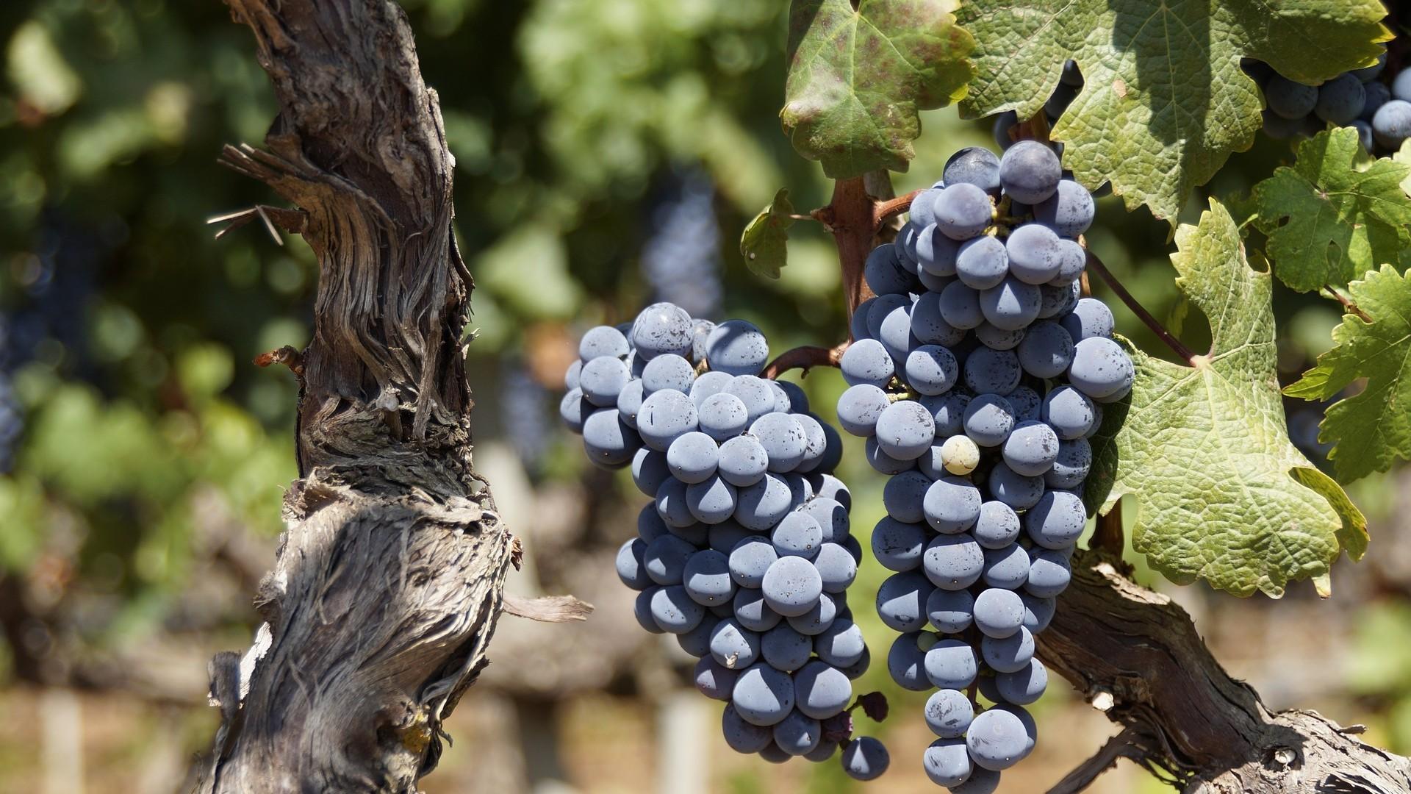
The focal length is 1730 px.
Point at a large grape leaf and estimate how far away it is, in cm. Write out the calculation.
Pixel: (1221, 444)
Opposite edges: (1187, 226), (1246, 594)
Size in the image = sqrt((1246 - 1187)^2 + (594 - 226)^2) = 373 px
Physical size: about 8.8 cm
Depth = focal length * physical size / size in the image = 1730 * 8.8 / 373 = 40.8 cm
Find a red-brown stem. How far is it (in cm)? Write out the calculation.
Pixel: (851, 234)
Opposite edges: (848, 180), (851, 317)
Size in the image = sqrt((851 - 848)^2 + (317 - 180)^2) = 137 px
Physical size: about 3.5 cm
Depth = focal length * physical size / size in the image = 1730 * 3.5 / 137 = 44.2 cm
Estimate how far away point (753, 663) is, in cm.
42.4
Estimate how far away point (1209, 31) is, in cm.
41.4
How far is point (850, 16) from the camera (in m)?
0.41
